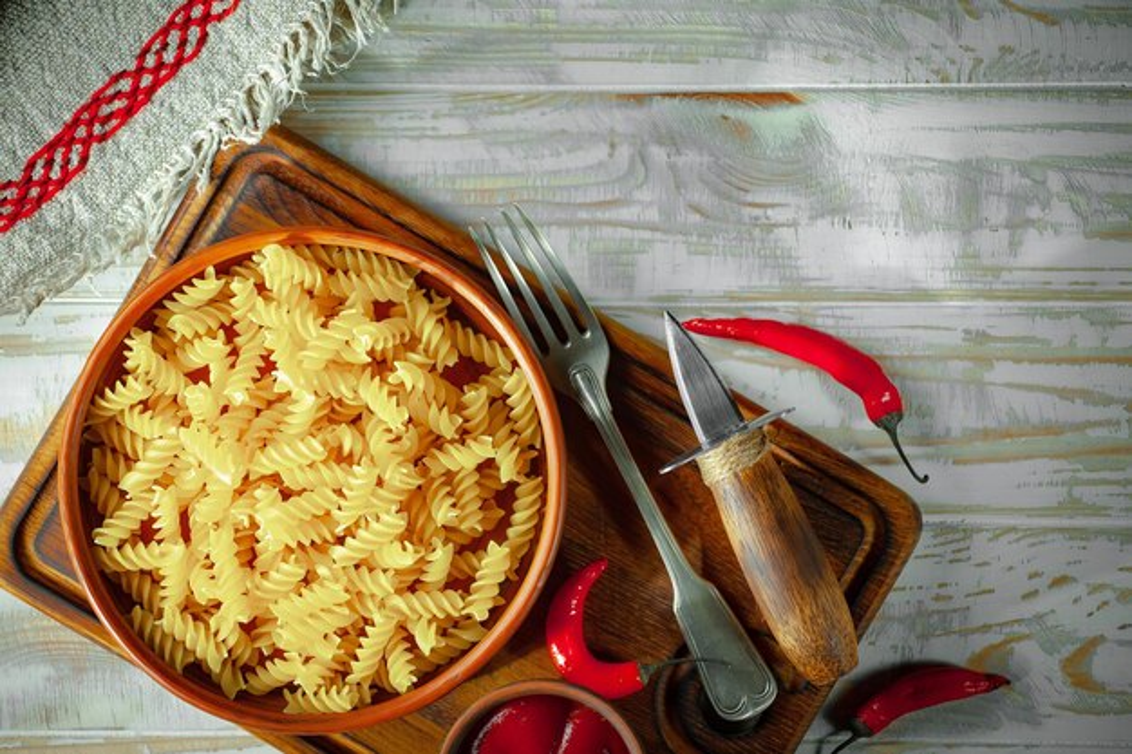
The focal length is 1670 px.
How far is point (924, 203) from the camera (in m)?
0.662
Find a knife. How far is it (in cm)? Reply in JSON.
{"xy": [764, 521], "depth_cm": 58.0}
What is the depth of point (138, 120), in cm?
61.8
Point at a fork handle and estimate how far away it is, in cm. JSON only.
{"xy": [689, 590], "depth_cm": 61.0}
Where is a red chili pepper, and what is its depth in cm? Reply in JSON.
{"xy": [823, 360], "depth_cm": 64.0}
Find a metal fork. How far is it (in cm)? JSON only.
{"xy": [588, 387], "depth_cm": 61.5}
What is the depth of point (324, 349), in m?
0.565
